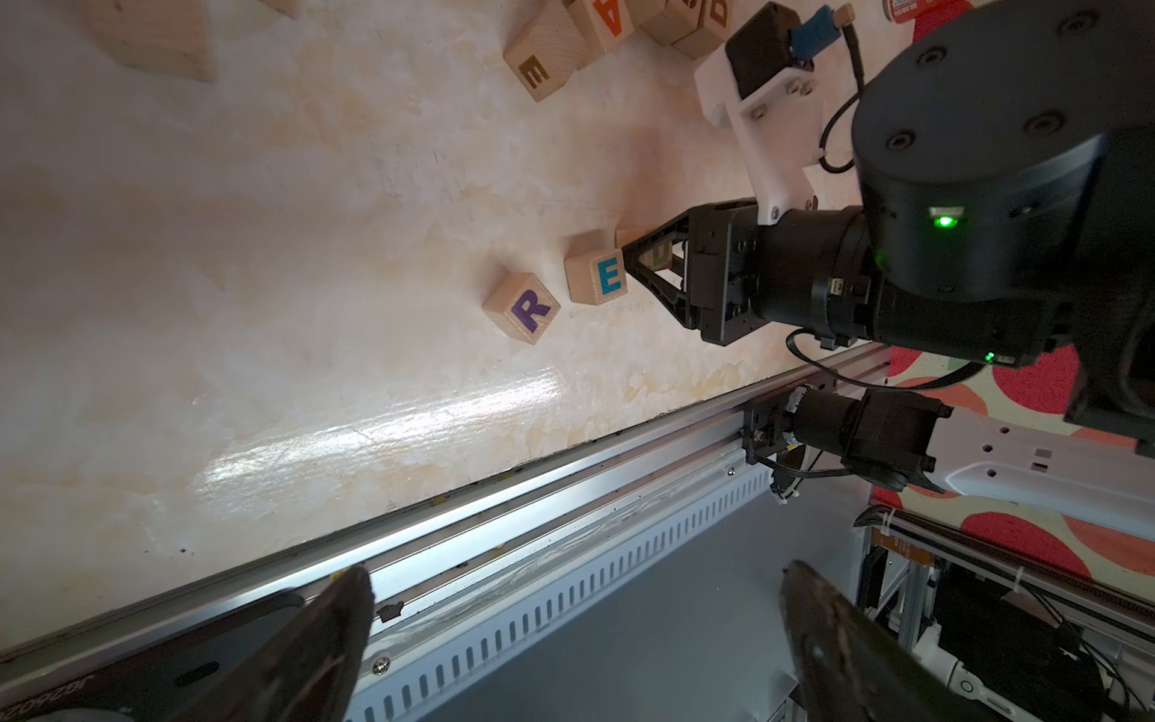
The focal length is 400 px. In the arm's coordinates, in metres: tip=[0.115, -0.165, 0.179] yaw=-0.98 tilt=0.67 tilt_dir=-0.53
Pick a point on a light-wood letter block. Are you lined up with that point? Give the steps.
Light-wood letter block: pixel (595, 272)
Going straight down, the gripper lands at: (399, 399)
Error right in the image ≈ 0.117 m
Error up in the image ≈ 0.066 m
Image right, in the arm's axes = (cos(yaw), sin(yaw)) = (cos(-0.98), sin(-0.98)) = (0.557, -0.830)
Image up, in the arm's axes = (-sin(yaw), cos(yaw)) = (0.830, 0.557)
Move = error right * image right + error up * image up = 0.117 * (0.557, -0.830) + 0.066 * (0.830, 0.557) = (0.120, -0.060) m
Target = tip + move = (0.115, -0.165) + (0.120, -0.060) = (0.235, -0.225) m
Length of the move = sqrt(0.120^2 + (-0.060)^2) = 0.134 m
Lined up (within 0.02 m)? 0.134 >= 0.02, so no
